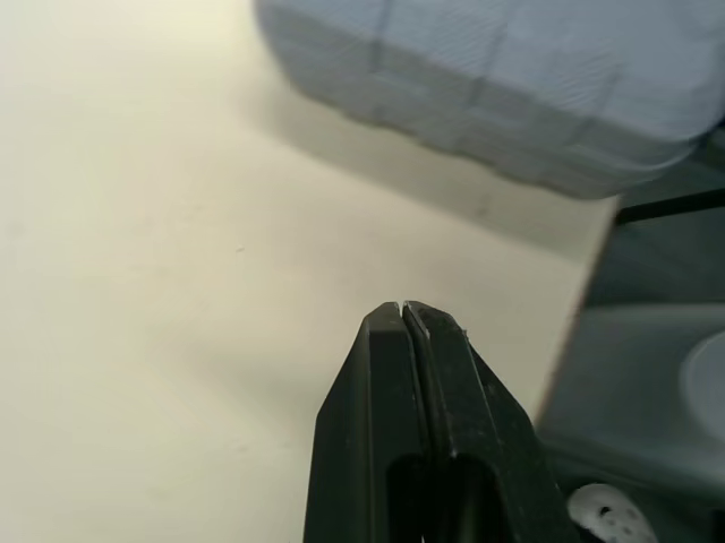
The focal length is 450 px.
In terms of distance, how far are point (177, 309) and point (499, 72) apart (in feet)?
0.344

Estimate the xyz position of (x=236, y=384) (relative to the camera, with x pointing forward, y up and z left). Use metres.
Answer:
(0.125, -0.031, 0.036)

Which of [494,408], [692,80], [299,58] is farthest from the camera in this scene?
[299,58]

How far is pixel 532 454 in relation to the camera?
59 millimetres

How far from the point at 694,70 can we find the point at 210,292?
13.0cm

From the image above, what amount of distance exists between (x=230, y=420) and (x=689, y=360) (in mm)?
213

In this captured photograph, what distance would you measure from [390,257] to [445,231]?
0.019m

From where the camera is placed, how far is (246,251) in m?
0.132

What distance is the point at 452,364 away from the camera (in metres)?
0.068

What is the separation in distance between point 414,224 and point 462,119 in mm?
33

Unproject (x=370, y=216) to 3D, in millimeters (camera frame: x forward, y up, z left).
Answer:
(134, 17, -2)

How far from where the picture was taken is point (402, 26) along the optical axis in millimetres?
98

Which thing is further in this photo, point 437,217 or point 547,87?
point 437,217

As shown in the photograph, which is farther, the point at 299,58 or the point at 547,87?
the point at 299,58

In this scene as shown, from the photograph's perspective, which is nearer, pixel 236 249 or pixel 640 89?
pixel 640 89

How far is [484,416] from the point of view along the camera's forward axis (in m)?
0.061

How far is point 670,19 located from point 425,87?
5.3 centimetres

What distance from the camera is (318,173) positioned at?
0.135 metres

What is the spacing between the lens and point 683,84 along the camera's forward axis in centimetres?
9.3

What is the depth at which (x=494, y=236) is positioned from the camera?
0.446ft

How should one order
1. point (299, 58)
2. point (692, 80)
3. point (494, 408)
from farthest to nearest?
point (299, 58) > point (692, 80) > point (494, 408)

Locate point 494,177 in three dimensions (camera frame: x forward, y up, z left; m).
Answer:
(0.138, 0.030, -0.040)

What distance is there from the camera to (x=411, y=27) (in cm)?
9.8
